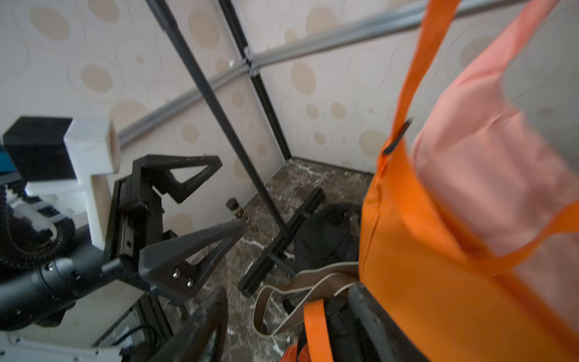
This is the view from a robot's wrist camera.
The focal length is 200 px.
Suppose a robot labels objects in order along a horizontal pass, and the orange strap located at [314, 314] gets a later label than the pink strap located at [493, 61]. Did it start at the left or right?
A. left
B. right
B
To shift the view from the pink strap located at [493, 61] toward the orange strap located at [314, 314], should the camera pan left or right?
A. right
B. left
B
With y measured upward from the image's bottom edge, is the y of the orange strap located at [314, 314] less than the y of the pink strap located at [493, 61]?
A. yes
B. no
A
